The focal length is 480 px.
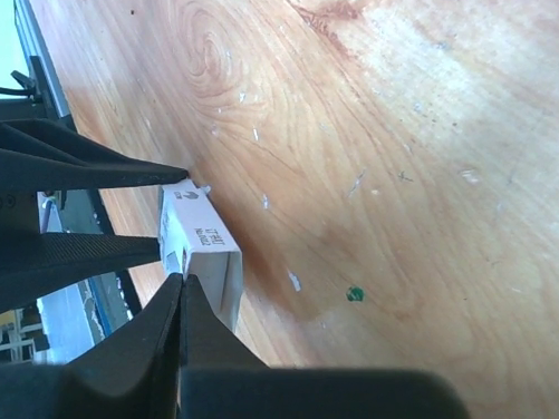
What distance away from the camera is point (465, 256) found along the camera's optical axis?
0.095 metres

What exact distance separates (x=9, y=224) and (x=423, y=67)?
0.168 m

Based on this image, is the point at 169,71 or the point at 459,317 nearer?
the point at 459,317

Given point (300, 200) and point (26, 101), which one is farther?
point (26, 101)

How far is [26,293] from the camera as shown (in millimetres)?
166

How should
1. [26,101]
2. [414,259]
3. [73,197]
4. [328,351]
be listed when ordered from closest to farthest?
[414,259] < [328,351] < [73,197] < [26,101]

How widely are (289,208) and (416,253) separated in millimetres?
45

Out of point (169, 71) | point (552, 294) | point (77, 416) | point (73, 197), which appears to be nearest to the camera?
point (77, 416)

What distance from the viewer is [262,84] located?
145 millimetres

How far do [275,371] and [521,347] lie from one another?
69mm

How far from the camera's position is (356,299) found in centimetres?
12.1

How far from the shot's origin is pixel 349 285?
0.122m

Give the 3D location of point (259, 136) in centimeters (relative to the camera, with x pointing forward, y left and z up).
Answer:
(15.0, 0.7, 2.2)

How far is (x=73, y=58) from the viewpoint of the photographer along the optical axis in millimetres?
364

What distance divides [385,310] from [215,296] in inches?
2.24

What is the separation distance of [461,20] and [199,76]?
0.110 meters

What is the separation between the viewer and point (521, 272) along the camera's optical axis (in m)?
0.087

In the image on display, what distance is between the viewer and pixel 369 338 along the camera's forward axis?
11.8cm

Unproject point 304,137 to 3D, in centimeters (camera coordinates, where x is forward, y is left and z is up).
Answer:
(13.1, -0.6, 1.9)

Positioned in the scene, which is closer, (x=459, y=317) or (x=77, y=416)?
(x=77, y=416)

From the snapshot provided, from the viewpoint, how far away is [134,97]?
0.814ft

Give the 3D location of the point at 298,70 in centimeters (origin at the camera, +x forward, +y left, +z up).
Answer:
(13.0, -0.5, 3.7)
